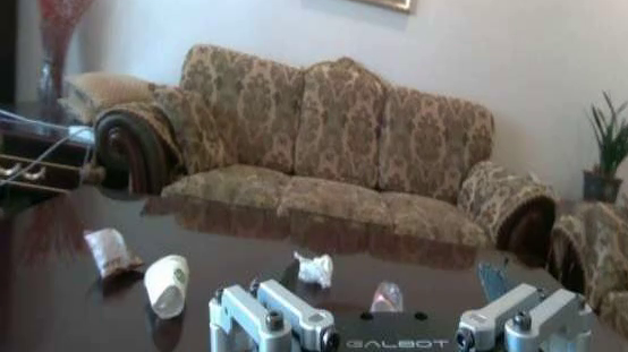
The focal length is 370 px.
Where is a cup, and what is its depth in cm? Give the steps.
Location: (168, 283)
Edges: (145, 287), (187, 287)
Apparent size = 187 - 145 = 42 px
Actual size: about 8.3 cm
Depth = focal length * actual size / apparent size = 370 * 8.3 / 42 = 73.1 cm
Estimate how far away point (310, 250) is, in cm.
117.3
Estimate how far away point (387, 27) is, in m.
2.72
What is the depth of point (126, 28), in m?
2.52
